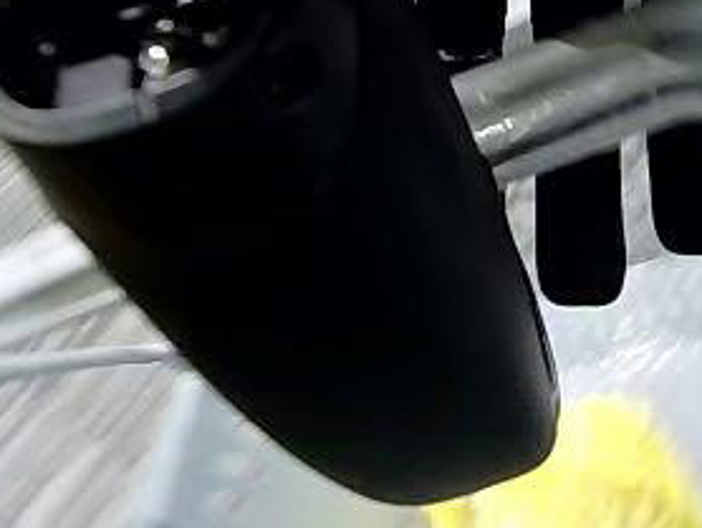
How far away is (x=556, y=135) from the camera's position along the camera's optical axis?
3.40 inches

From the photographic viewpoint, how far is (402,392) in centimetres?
6.7

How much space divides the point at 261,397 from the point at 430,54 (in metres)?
0.033

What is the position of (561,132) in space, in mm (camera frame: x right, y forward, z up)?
(25, 86, 15)

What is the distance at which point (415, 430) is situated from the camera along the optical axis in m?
0.071

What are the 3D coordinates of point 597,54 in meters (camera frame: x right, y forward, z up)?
(0.029, 0.085, 0.025)

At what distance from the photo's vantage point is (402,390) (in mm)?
67

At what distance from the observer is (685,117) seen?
8.5 centimetres

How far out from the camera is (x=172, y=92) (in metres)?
0.052

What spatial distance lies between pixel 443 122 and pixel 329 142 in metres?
0.010

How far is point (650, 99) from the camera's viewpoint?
0.083 metres

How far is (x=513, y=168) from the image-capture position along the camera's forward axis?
0.291ft

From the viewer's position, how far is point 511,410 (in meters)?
0.073

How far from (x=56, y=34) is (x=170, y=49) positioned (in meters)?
0.014

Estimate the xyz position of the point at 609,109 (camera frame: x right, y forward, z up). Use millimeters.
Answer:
(30, 84, 18)
